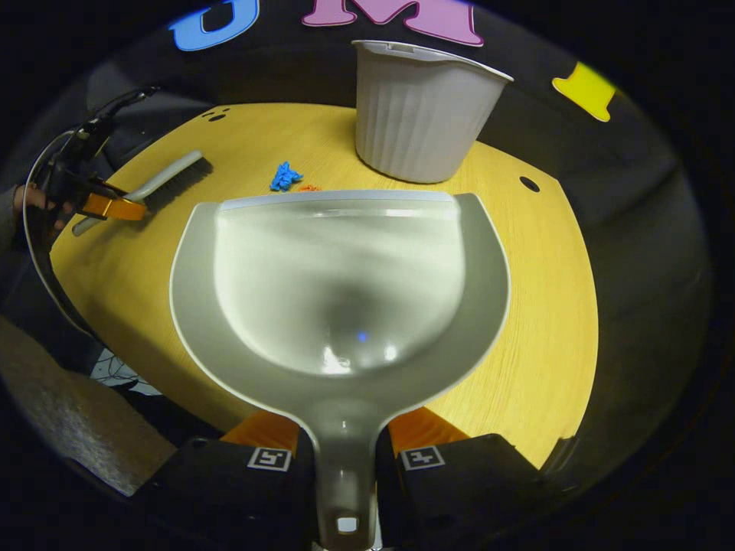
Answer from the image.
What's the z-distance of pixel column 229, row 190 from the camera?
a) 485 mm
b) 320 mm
b
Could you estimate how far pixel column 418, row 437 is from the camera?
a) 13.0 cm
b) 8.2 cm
b
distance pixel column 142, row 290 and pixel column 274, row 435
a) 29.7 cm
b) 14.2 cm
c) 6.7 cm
a
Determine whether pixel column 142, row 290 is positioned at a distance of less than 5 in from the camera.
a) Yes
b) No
b
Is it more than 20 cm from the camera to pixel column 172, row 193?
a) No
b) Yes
b
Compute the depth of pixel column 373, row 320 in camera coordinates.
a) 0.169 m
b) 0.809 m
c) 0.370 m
a
